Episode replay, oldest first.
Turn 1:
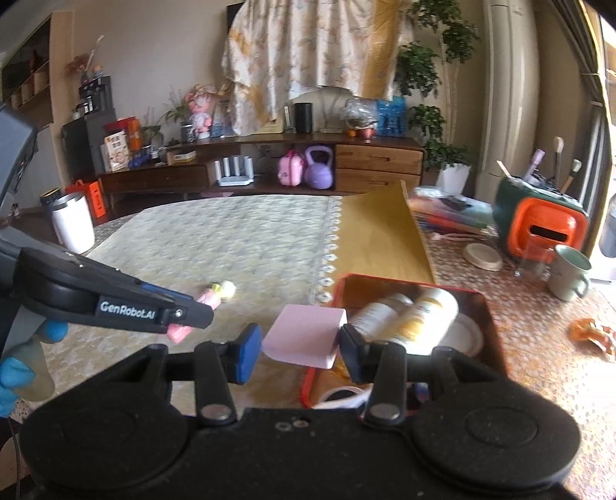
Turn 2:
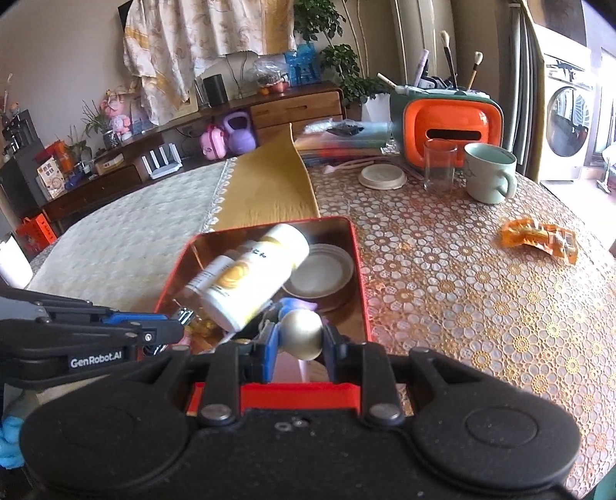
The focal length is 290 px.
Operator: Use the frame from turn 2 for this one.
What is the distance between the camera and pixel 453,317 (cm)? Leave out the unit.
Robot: 24.9
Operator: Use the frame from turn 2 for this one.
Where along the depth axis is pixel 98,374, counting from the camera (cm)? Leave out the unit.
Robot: 10.7
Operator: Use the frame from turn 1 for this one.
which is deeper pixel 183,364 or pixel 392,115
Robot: pixel 392,115
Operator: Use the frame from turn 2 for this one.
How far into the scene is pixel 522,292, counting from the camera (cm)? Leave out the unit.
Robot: 24.7
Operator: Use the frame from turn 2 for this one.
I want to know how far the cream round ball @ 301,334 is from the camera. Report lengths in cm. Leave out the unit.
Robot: 14.4
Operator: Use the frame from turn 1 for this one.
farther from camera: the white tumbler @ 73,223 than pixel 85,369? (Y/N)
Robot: Y.
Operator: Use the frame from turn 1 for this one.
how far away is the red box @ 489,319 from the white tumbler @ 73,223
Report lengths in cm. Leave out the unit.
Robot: 78.4
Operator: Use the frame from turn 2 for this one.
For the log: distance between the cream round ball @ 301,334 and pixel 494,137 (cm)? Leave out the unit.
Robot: 47.4
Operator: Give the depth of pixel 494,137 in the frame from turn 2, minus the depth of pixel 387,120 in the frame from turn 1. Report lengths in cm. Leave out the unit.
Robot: -128.6
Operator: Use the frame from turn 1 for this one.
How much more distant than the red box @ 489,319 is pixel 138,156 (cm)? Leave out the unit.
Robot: 174.7
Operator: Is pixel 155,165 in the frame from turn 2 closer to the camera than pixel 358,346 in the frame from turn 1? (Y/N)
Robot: N.
